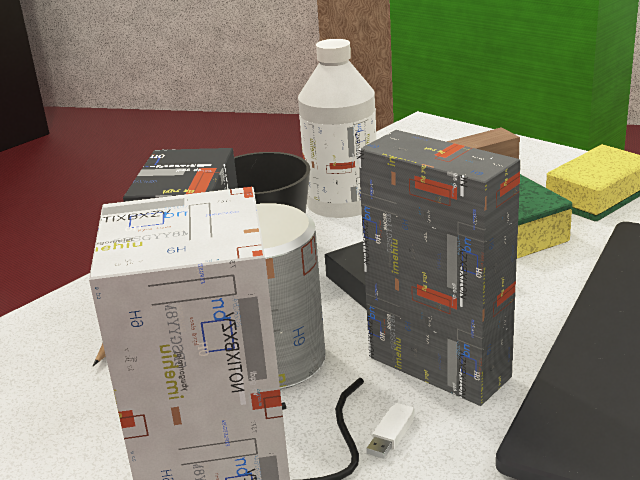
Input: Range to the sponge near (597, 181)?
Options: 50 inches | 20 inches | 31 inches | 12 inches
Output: 31 inches
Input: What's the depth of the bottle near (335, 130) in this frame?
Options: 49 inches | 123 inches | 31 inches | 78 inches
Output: 31 inches
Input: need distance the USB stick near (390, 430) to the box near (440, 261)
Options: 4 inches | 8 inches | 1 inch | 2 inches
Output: 4 inches
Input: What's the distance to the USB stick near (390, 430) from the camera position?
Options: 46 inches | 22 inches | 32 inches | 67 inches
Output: 22 inches
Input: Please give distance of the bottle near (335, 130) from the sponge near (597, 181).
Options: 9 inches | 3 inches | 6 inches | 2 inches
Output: 9 inches
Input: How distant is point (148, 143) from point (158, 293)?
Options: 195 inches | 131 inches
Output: 131 inches
